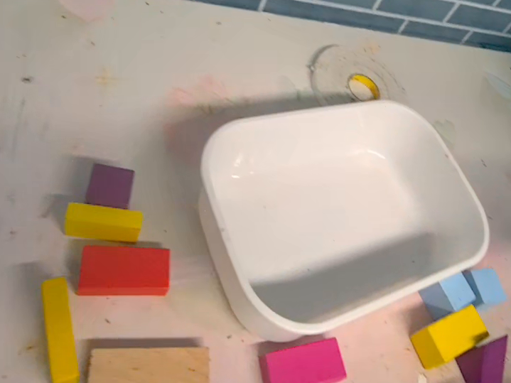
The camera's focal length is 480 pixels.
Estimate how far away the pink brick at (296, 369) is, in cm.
36.1
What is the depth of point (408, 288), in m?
0.35
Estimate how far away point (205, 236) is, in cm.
38.3
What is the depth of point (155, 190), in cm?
38.8
